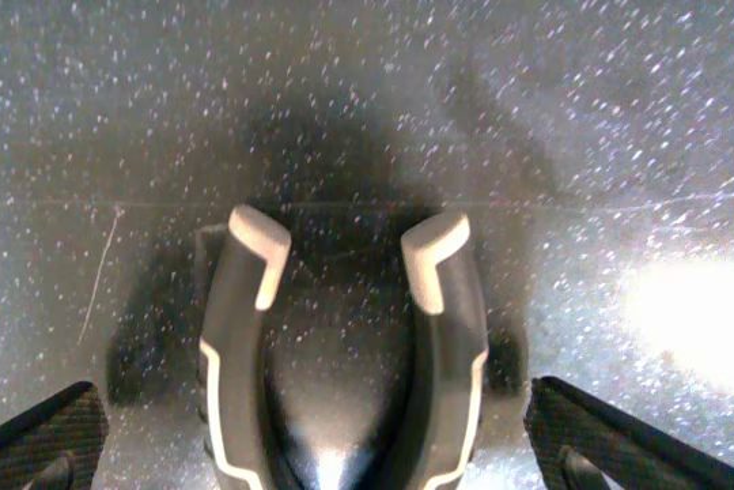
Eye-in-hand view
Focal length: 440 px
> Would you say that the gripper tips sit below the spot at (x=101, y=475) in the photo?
No.
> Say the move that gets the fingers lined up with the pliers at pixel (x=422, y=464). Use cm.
2.3 cm to the right and 0.3 cm down.
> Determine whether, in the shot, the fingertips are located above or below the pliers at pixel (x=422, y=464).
Above.
